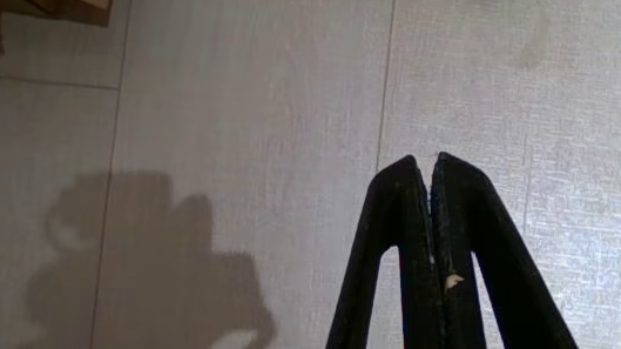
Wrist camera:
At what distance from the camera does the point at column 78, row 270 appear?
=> Approx. 60.0 cm.
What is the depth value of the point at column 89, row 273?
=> Approx. 60.0 cm.
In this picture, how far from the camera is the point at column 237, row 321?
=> Approx. 59.2 cm.
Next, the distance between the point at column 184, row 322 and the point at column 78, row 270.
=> Approx. 9.2 cm.
